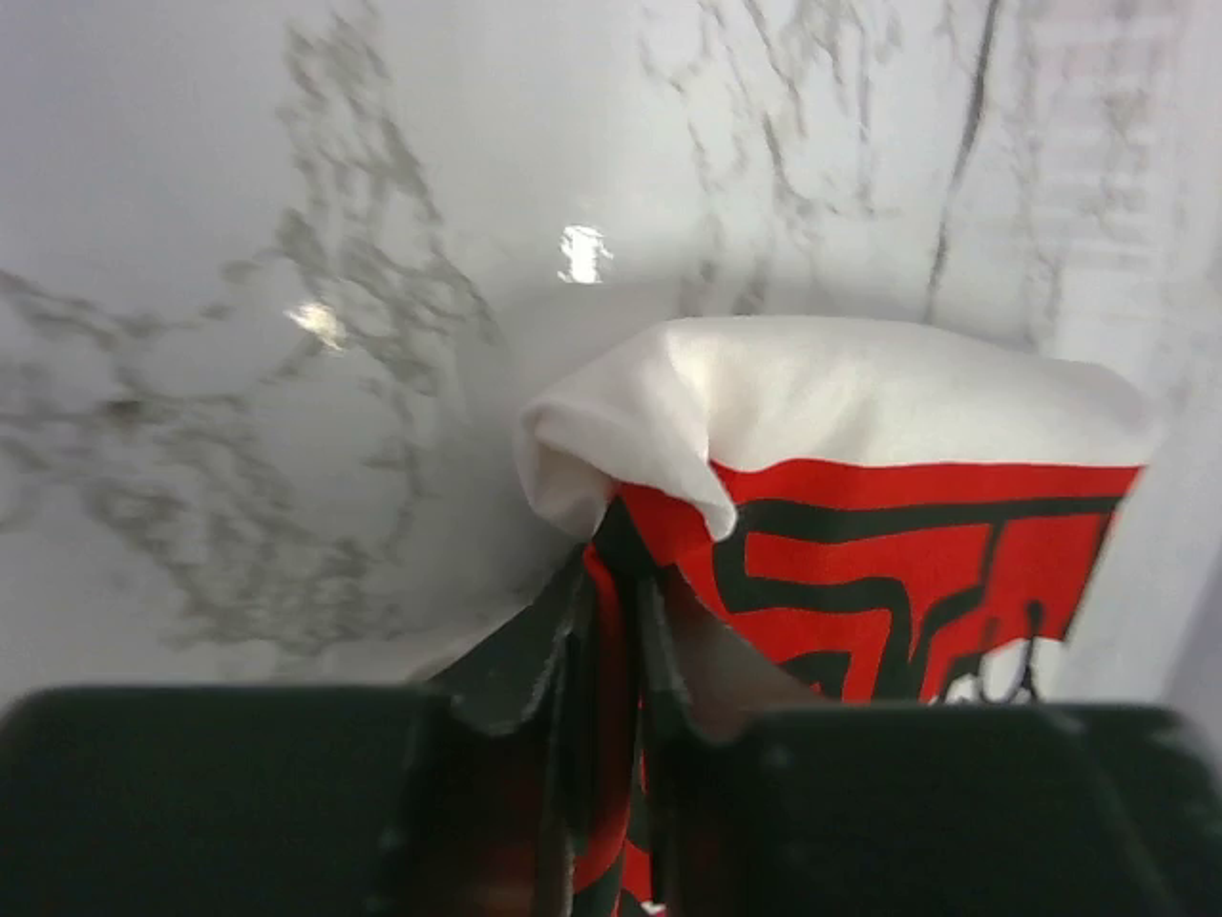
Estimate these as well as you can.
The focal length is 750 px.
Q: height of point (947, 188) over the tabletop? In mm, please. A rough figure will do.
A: 0 mm
